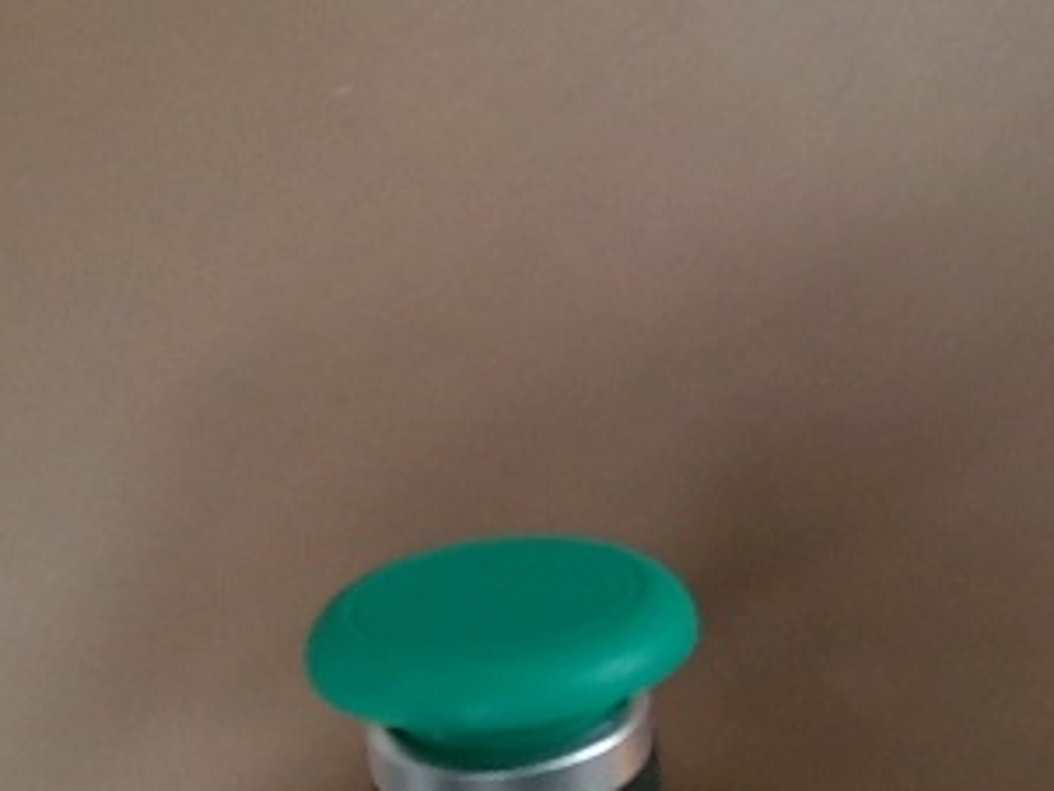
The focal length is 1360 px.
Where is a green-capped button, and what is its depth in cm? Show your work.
Pixel: (488, 645)
Opposite edges: (309, 652), (688, 652)
Span in the image = 688 − 309 = 379 px
Actual span ≈ 3.7 cm
Distance from the camera = focal length × actual span / span in the image = 1360 × 3.7 / 379 = 13.3 cm
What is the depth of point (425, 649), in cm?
13.2
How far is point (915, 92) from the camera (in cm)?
35.3
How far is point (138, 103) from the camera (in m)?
0.378
